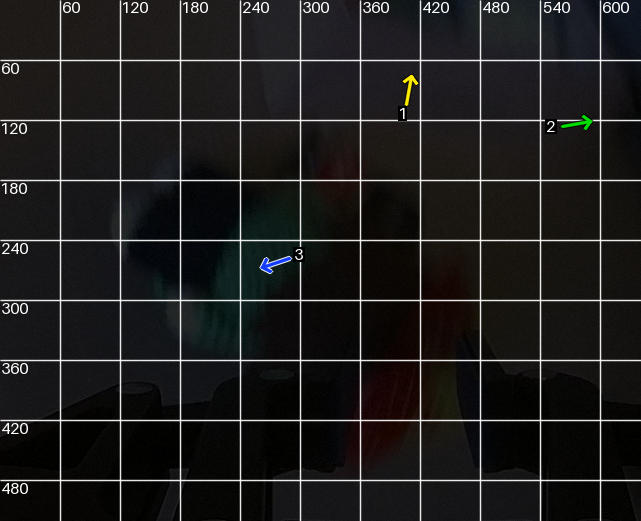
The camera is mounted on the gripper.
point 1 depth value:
28.9 cm
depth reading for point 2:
36.2 cm
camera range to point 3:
21.2 cm
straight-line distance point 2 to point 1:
14.0 cm
